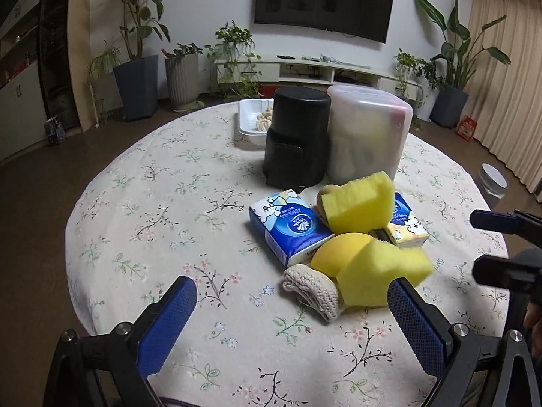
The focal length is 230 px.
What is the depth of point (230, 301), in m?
0.178
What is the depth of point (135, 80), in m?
1.301
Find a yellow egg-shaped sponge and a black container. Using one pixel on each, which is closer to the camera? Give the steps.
Yellow egg-shaped sponge: at (340, 250), depth ≈ 18.9 cm
Black container: at (298, 143), depth ≈ 26.0 cm
Depths: 18.9 < 26.0
Answer: yellow egg-shaped sponge
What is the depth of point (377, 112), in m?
0.240
